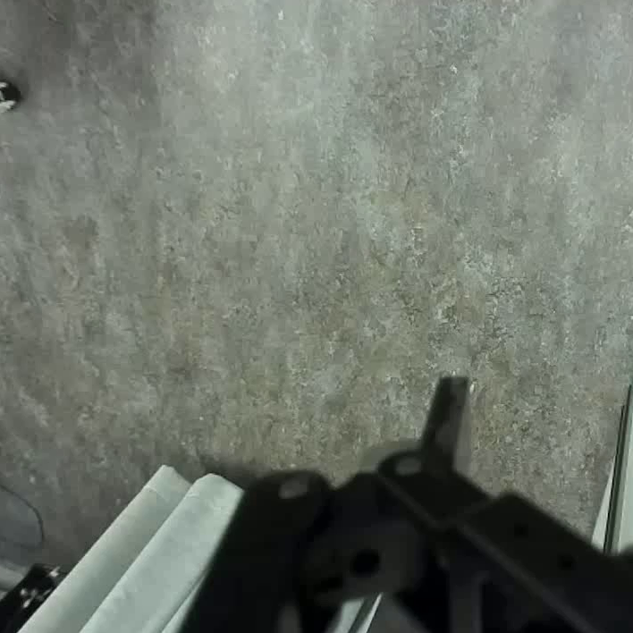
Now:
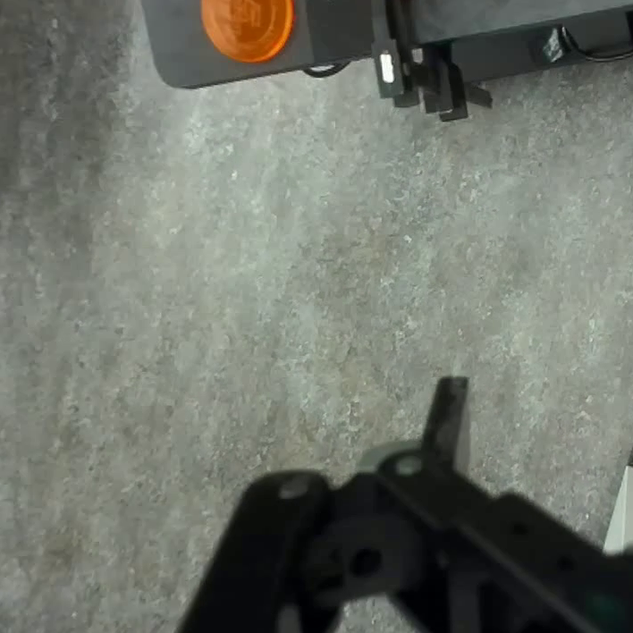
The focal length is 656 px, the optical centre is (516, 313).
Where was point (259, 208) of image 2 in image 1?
[309, 48]
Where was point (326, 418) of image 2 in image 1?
[394, 245]
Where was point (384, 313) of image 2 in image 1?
[438, 144]
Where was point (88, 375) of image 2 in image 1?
[176, 218]
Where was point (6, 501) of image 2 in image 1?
[127, 330]
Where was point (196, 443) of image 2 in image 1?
[281, 273]
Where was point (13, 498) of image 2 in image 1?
[132, 328]
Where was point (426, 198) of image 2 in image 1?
[468, 26]
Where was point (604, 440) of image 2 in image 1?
out of view
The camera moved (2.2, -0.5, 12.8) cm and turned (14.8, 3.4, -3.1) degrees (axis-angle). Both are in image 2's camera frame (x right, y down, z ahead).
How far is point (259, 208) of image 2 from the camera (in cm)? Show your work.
Match in image 1: (309, 48)
Lens distortion: small
Without the rotation = (309, 48) rotated by (-14.8, -3.4, 3.1) degrees = (291, 216)
Shift in x = 291 - 259 = 32 px
Pixels from centre = 291 - 516 = -225 px
Depth = (focal length × move right - pixels from centre × move ahead) / shift = (656 × 2.2 - (-225) × 12.8) / 32 = (1443.2 - (-2880)) / 32 = 4323.2 / 32 = 135.1 cm
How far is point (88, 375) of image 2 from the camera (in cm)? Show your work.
Match in image 1: (176, 218)
Lens distortion: small
Without the rotation = (176, 218) rotated by (-14.8, -3.4, 3.1) degrees = (129, 368)
Shift in x = 129 - 88 = 41 px
Pixels from centre = 129 - 516 = -387 px
Depth = (focal length × move right - pixels from centre × move ahead) / shift = (656 × 2.2 - (-387) × 12.8) / 41 = (1443.2 - (-4953.6)) / 41 = 6396.8 / 41 = 156.0 cm
